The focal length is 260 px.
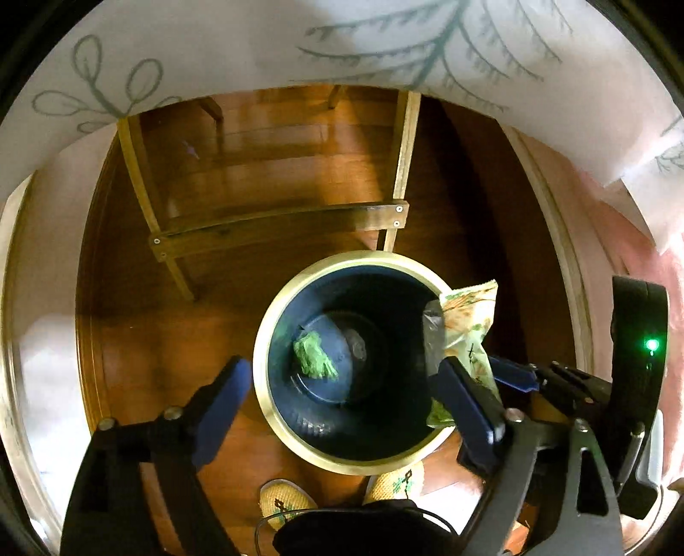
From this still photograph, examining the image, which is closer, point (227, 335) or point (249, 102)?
point (227, 335)

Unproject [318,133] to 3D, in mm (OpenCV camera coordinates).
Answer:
(-58, -380, 562)

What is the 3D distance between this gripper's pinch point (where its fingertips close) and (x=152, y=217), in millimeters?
300

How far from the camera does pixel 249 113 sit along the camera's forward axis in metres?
0.552

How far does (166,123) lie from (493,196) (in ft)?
2.889

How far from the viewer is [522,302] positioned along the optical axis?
0.440 metres

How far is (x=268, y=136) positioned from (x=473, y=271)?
574 millimetres

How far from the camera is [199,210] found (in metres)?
0.486

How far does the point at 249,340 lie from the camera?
1.483ft

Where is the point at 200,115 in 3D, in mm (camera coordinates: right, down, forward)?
(-394, -482, 533)

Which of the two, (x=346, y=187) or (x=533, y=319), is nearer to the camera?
(x=533, y=319)

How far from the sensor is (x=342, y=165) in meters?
0.551

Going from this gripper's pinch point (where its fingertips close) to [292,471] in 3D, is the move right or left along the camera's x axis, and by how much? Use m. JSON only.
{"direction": "left", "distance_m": 0.096}

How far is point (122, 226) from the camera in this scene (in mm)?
448

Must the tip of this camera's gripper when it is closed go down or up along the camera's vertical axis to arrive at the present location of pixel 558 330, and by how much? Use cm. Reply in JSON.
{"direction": "down", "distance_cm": 3.6}

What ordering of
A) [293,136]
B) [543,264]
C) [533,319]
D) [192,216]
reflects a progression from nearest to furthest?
1. [543,264]
2. [533,319]
3. [192,216]
4. [293,136]

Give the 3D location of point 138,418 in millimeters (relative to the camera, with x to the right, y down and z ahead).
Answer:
(-431, 275, 378)

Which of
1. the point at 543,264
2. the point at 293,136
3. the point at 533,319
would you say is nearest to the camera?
the point at 543,264

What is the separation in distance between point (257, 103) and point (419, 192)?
1.640 ft

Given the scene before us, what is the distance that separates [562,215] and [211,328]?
0.616 meters

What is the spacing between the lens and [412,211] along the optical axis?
0.539 metres

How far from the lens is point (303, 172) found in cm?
53.3

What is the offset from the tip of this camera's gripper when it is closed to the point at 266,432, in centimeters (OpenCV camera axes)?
(-14.1, 23.3, 29.2)

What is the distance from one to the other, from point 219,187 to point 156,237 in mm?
272

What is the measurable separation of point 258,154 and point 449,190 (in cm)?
46.0

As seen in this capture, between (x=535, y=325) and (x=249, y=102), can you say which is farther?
(x=249, y=102)

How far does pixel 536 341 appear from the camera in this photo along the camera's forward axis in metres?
0.398
